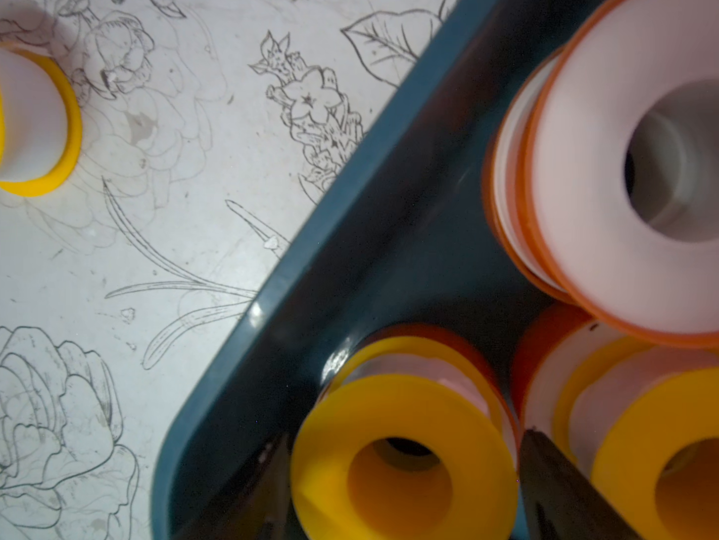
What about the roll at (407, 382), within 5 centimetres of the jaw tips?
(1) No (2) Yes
2
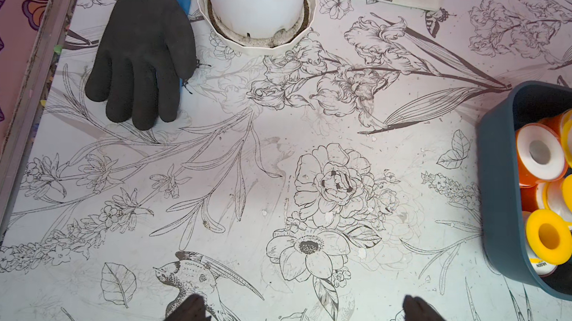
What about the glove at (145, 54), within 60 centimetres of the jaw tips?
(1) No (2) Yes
2
